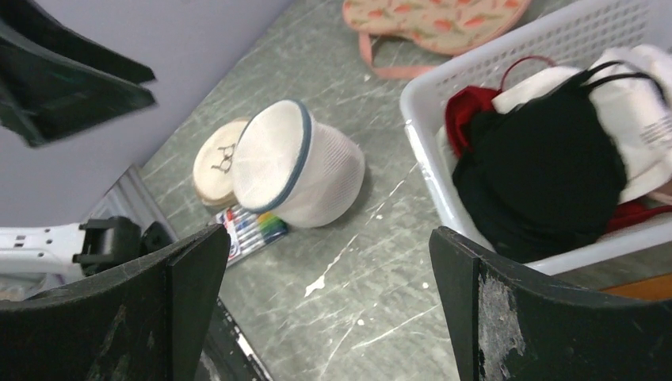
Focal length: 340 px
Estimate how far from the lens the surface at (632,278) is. The range from the camera to the surface at (632,278) is 34.7cm.
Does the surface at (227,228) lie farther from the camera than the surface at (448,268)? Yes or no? yes
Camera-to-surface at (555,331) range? The distance from the camera to the surface at (555,331) comes out to 6.2cm.
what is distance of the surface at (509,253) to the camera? The distance from the camera to the surface at (509,253) is 33.3cm.
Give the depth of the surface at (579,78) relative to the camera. In camera coordinates, the surface at (579,78) has a depth of 33.1cm.
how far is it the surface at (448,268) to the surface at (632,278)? The distance from the surface at (448,268) to the surface at (632,278) is 34.9cm.
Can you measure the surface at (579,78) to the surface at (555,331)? From the surface at (579,78) to the surface at (555,331) it is 35.7cm.
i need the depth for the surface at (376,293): The estimated depth of the surface at (376,293) from the camera is 44.4cm.
